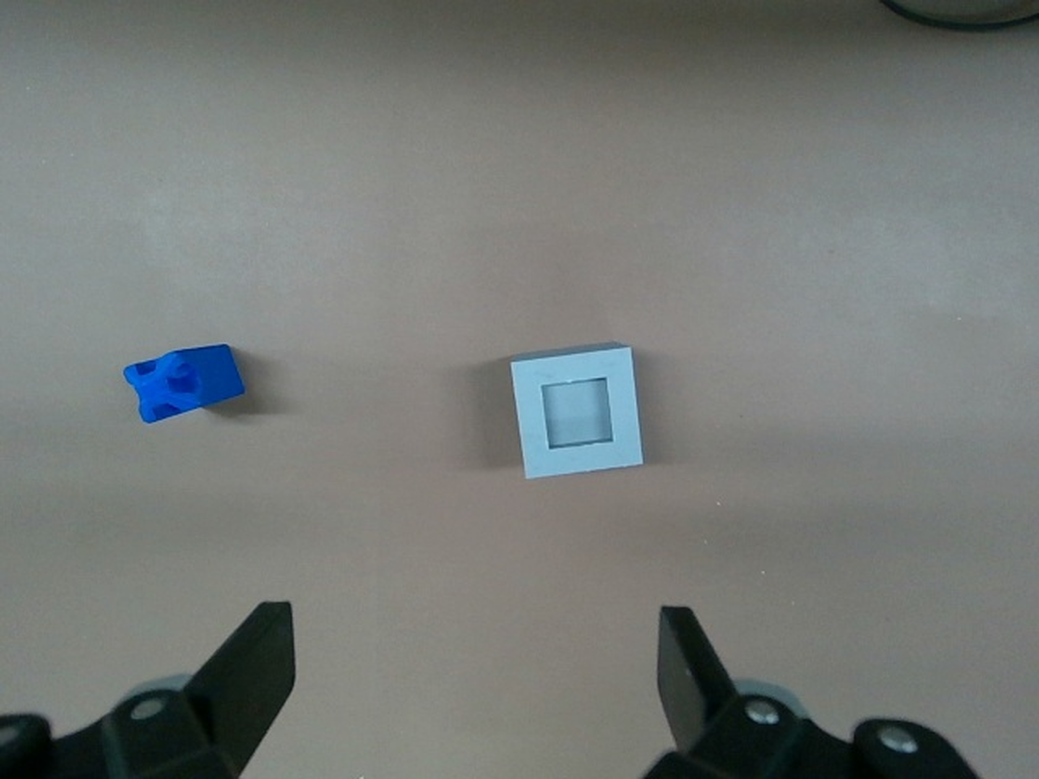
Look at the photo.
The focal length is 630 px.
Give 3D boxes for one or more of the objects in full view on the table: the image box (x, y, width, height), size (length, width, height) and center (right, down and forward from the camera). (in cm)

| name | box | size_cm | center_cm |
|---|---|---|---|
| blue plastic block | [123, 344, 122, 80] | [5.2, 4.6, 8.8] | [-26.4, -0.7, 50.3] |

